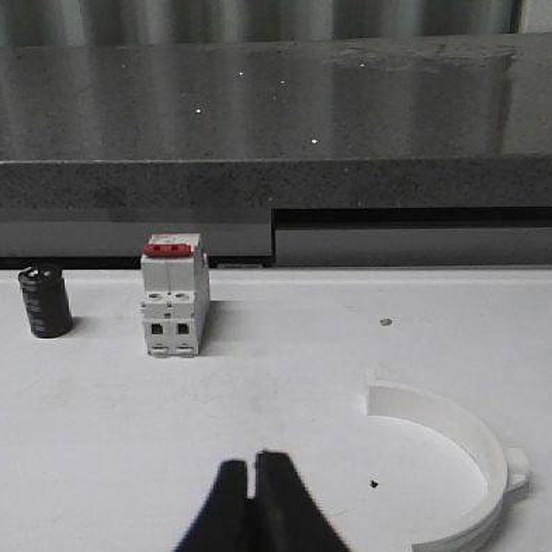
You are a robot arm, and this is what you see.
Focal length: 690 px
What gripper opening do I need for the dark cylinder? Around 2.9cm, I'd say.
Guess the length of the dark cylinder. It comes to about 5.2cm.
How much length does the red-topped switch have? Somewhere around 8.3cm.
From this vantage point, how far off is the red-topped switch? Roughly 45.1cm.
